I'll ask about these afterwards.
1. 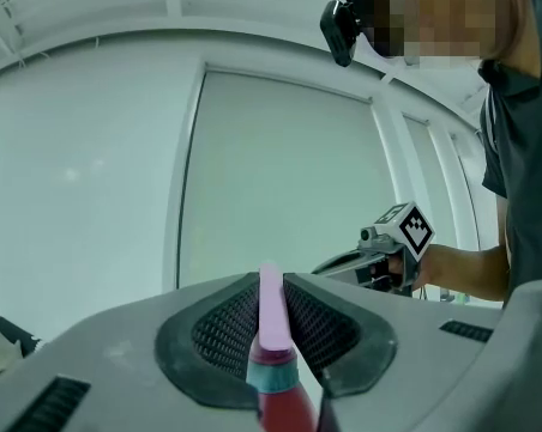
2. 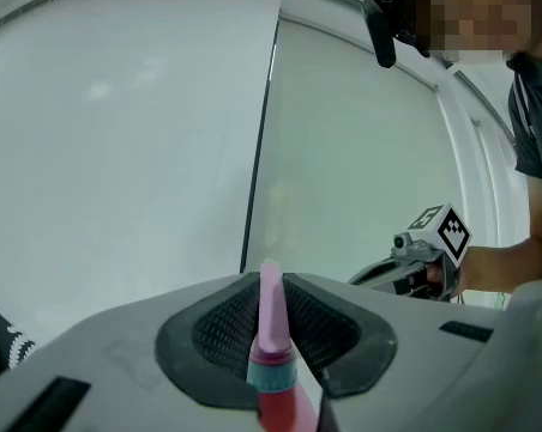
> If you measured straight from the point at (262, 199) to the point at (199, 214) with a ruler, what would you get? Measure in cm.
approx 27.3 cm
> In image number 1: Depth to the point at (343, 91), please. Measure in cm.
The point at (343, 91) sits about 134.6 cm away.
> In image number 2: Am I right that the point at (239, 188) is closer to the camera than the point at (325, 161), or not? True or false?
True.
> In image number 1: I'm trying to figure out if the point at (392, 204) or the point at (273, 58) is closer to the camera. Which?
Pretty sure it's the point at (273, 58).
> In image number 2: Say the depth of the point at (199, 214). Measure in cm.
The depth is 42.8 cm.
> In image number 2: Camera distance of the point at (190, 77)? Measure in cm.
Somewhere near 44.6 cm.
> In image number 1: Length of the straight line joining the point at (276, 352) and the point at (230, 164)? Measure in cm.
About 103.5 cm.
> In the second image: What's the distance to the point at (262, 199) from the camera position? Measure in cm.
I'd say 65.2 cm.
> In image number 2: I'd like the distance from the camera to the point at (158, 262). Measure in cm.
I'd estimate 39.7 cm.
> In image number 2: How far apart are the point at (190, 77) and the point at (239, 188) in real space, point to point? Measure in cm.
About 41.1 cm apart.
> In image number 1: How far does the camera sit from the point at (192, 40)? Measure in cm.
90.1 cm from the camera.
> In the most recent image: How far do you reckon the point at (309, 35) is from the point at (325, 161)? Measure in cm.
I get 91.8 cm.
